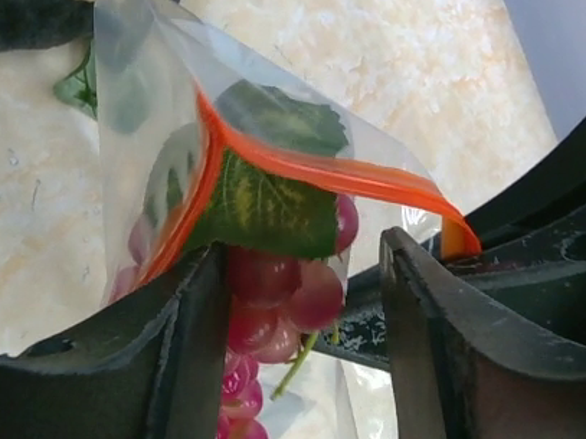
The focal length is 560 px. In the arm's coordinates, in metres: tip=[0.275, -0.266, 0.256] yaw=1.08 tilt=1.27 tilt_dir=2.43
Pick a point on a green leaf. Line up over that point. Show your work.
Green leaf: at (258, 210)
Where the gripper would land: (308, 241)
Gap right in the image ≈ -0.021 m
Gap up in the image ≈ 0.003 m
Image right, in the arm's axes = (cos(yaw), sin(yaw)) = (cos(1.08), sin(1.08)) = (0.471, 0.882)
Image up, in the arm's axes = (-sin(yaw), cos(yaw)) = (-0.882, 0.471)
Move = gap right × image right + gap up × image up = -0.021 × (0.471, 0.882) + 0.003 × (-0.882, 0.471) = (-0.013, -0.017) m
Target = tip + move = (0.275, -0.266) + (-0.013, -0.017) = (0.262, -0.283) m
Distance to move = √((-0.013)² + (-0.017)²) = 0.021 m
Already lined up (within 0.02 m)? 0.021 ≥ 0.02, so no
